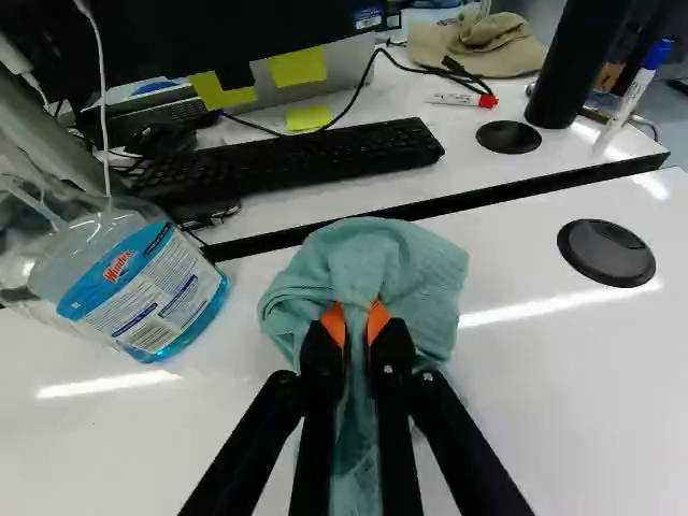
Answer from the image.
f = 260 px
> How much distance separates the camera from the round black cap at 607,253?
About 26.1 centimeters.
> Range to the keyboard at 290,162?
About 36.5 centimeters.
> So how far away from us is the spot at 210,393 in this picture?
About 22.9 centimeters.
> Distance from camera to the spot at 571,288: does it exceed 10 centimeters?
Yes.
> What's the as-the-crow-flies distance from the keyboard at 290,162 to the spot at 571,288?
About 36.6 centimeters.
